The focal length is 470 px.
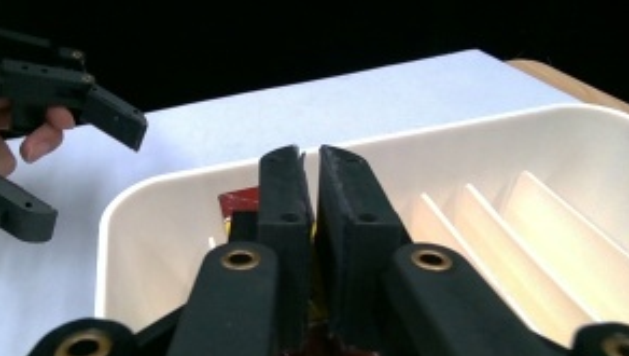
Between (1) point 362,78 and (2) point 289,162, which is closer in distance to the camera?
(2) point 289,162

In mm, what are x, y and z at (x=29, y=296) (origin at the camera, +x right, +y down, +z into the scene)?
(-163, 68, 254)

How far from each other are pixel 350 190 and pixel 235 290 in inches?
1.39

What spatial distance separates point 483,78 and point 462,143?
26.2 centimetres

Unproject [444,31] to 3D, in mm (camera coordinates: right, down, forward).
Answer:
(284, -323, 1055)

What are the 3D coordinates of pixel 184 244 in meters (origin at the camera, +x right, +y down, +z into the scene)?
(-0.058, 0.030, 0.205)

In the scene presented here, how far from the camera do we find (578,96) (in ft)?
1.524

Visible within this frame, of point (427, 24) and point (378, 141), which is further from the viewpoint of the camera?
point (427, 24)

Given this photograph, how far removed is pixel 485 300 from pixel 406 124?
0.335 m

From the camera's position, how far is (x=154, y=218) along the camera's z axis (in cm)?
19.0

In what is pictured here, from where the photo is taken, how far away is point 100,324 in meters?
0.059

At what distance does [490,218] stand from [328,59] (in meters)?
0.764

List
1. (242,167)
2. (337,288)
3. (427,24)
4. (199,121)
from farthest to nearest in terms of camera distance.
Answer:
(427,24) > (199,121) > (242,167) > (337,288)

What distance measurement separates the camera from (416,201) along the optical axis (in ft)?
0.743

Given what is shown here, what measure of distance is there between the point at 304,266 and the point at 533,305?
0.151 m

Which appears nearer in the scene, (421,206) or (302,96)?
(421,206)

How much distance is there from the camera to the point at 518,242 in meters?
0.203

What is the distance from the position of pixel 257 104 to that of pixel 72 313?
24.0 centimetres

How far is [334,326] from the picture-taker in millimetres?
89

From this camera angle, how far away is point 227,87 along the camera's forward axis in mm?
857

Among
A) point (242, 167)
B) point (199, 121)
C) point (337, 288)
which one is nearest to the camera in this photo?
point (337, 288)

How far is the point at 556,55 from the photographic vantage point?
1.279m

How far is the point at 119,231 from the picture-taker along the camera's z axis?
6.90 inches
